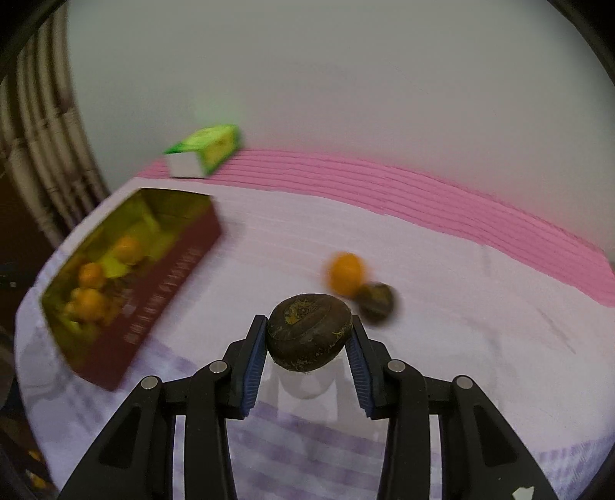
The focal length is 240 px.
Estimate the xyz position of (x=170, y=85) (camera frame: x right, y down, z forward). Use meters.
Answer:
(-0.319, -0.411, 0.373)

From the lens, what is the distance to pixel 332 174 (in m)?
0.358

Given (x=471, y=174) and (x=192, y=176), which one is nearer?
(x=471, y=174)

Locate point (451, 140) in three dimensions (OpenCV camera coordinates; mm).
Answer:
(235, -193, 294)

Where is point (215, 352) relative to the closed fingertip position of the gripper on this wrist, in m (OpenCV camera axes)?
(-0.076, 0.039, 0.046)

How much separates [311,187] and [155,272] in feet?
0.783

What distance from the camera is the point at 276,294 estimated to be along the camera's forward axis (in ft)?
0.701

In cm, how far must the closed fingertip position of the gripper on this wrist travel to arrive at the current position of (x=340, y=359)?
6.2

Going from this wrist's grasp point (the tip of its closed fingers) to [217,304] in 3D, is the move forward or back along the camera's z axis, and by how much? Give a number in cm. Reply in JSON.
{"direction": "forward", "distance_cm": 7.8}

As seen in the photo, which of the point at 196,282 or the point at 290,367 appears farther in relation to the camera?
the point at 196,282

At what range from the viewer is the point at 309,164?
0.382m

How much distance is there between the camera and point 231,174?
380 mm

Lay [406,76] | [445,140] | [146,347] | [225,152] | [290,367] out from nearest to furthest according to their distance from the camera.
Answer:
[290,367] → [146,347] → [406,76] → [445,140] → [225,152]

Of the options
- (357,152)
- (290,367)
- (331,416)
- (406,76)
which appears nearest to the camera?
(290,367)

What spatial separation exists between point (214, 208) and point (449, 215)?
0.998 feet

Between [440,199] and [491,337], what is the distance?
0.725ft

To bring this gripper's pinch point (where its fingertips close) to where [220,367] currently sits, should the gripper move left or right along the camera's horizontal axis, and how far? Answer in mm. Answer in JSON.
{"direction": "left", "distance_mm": 32}

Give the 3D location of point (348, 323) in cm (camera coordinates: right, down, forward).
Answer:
(1.9, 2.8, 10.1)

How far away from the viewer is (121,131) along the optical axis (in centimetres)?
52.4

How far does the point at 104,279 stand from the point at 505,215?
0.593 meters

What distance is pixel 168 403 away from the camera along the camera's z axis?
6.0 cm

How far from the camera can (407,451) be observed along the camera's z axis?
0.131 ft

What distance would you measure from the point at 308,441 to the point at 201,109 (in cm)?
58.5

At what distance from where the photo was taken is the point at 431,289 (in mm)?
207

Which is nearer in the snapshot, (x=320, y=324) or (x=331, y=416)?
(x=320, y=324)

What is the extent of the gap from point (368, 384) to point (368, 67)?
39.6 cm

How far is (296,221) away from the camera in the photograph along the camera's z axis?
0.280 metres
